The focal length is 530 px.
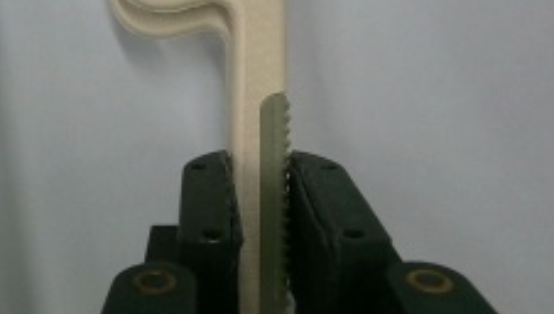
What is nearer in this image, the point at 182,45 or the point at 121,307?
the point at 121,307

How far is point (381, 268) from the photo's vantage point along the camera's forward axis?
0.243 ft

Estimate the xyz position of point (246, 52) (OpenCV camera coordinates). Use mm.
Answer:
(-6, -18, 94)

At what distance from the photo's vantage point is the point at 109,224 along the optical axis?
0.385ft

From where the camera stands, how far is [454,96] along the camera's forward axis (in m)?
0.129

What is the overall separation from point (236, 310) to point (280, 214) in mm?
20

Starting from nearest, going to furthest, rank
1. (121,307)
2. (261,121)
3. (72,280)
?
(121,307)
(261,121)
(72,280)

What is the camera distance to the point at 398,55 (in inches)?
5.09

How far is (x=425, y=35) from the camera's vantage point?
0.428 feet

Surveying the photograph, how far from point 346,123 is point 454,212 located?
0.031m

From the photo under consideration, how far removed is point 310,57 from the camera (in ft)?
0.418

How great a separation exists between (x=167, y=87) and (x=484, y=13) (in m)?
0.076

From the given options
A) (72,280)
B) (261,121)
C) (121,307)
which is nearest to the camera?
(121,307)

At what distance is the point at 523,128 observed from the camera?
0.129 meters

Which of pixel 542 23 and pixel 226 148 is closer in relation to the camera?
pixel 226 148

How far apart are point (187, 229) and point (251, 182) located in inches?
0.80

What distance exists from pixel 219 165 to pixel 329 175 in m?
0.019

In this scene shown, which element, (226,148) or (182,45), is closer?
(226,148)

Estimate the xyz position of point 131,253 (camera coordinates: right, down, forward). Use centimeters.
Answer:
(-3.3, 2.2, 11.5)

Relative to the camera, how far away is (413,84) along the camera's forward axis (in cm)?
12.8

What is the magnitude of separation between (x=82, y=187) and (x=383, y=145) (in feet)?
0.229

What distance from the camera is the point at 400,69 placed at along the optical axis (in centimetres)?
12.9

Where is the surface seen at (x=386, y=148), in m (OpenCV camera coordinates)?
(0.024, -0.002, 0.126)
